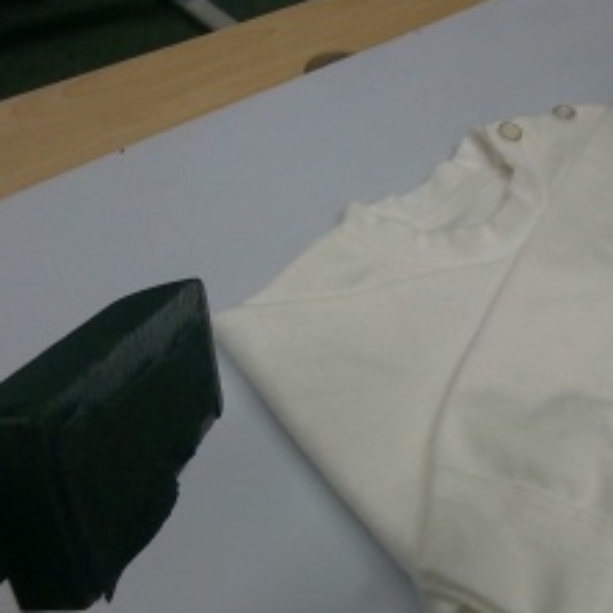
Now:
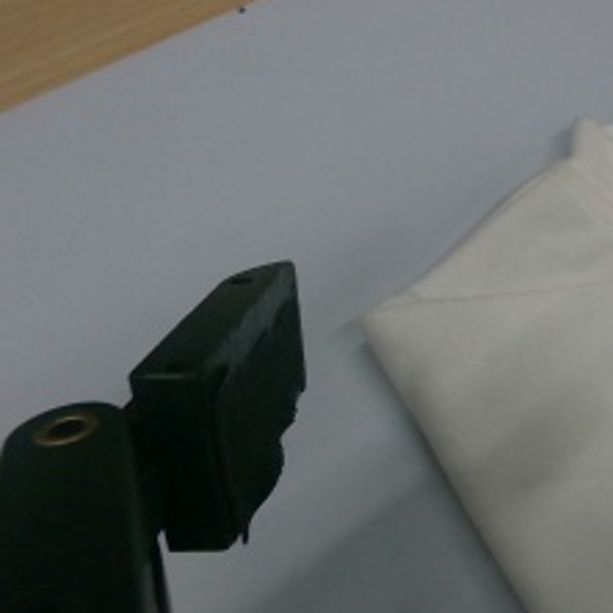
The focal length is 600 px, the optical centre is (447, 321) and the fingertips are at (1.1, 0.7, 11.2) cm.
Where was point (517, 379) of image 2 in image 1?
[312, 346]
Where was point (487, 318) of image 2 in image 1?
[291, 315]
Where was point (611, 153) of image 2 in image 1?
[369, 219]
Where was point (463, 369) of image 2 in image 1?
[278, 344]
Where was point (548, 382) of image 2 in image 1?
[332, 347]
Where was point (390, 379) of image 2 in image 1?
[230, 355]
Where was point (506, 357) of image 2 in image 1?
[306, 336]
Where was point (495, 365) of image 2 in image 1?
[297, 339]
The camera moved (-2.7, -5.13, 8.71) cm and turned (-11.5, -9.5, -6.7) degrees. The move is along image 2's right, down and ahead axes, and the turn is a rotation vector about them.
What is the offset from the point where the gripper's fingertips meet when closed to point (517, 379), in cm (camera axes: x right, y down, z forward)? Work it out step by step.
Same point in image 1: (312, 346)
Lens distortion: small
With the camera's turn undone = (312, 346) rotated by (11.5, 9.5, 6.7) degrees = (418, 215)
Disparity in y = 215 − 379 = -164 px
Pixels from centre = 215 − 321 = -106 px
Depth = (focal length × move down − pixels from centre × move ahead) / disparity = (600 × (-5.13) − (-106) × 8.71) / (-164) = (-3078 − (-923.26)) / (-164) = -2154.74 / (-164) = 13.1 cm
Right of the camera = (x − centre x) × depth / focal length = (517 − 447) × 13.1 / 600 = 1.5 cm
Down from the camera = (y − centre y) × depth / focal length = (379 − 321) × 13.1 / 600 = 1.3 cm
Offset = (right, down, depth) − fingertips = (1.5, 1.3, 13.1) − (1.1, 0.7, 11.2) = (0.4, 0.6, 1.9) cm
Would closing now pinch that exact spot? no
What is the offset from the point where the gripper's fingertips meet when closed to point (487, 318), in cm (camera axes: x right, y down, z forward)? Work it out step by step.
Same point in image 1: (291, 315)
Lens distortion: small
With the camera's turn undone = (291, 315) rotated by (11.5, 9.5, 6.7) degrees = (400, 182)
Disparity in y = 182 − 318 = -136 px
Pixels from centre = 182 − 321 = -139 px
Depth = (focal length × move down − pixels from centre × move ahead) / disparity = (600 × (-5.13) − (-139) × 8.71) / (-136) = (-3078 − (-1210.69)) / (-136) = -1867.31 / (-136) = 13.7 cm
Right of the camera = (x − centre x) × depth / focal length = (487 − 447) × 13.7 / 600 = 0.9 cm
Down from the camera = (y − centre y) × depth / focal length = (318 − 321) × 13.7 / 600 = -0.1 cm
Offset = (right, down, depth) − fingertips = (0.9, -0.1, 13.7) − (1.1, 0.7, 11.2) = (-0.2, -0.8, 2.5) cm
Would closing now pinch that exact spot? no
